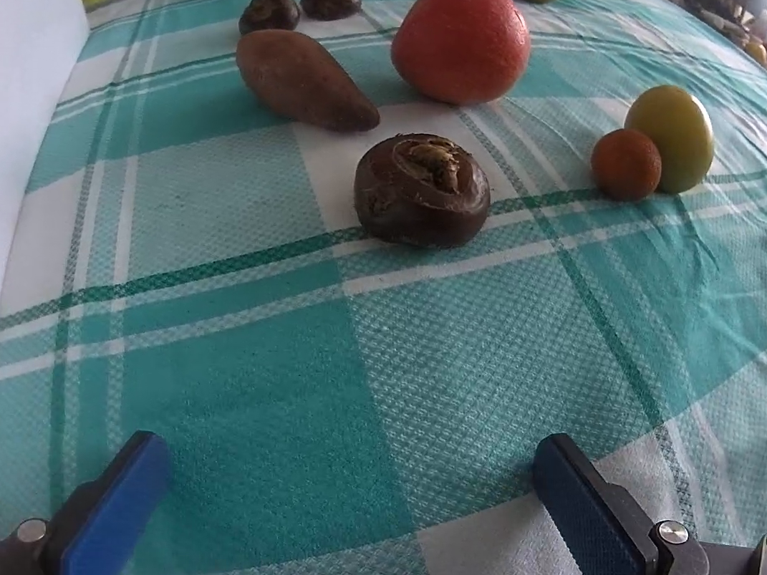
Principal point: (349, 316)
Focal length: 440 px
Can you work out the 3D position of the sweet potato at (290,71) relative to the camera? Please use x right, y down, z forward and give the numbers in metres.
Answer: [-0.024, -0.103, 0.169]
